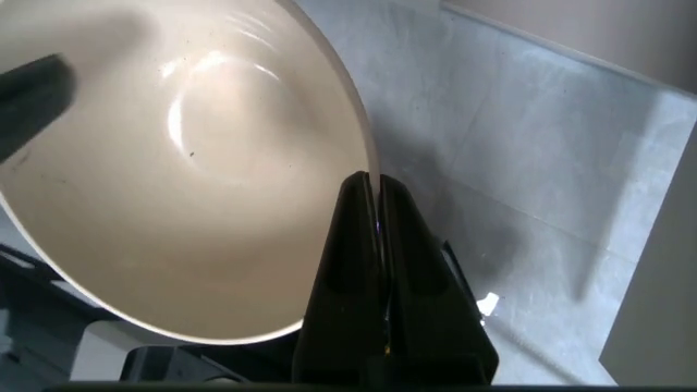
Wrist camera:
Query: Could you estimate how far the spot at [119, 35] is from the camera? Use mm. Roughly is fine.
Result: 155 millimeters
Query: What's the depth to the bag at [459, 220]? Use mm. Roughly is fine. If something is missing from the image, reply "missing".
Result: missing
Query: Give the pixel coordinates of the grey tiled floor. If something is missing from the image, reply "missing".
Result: [545, 163]
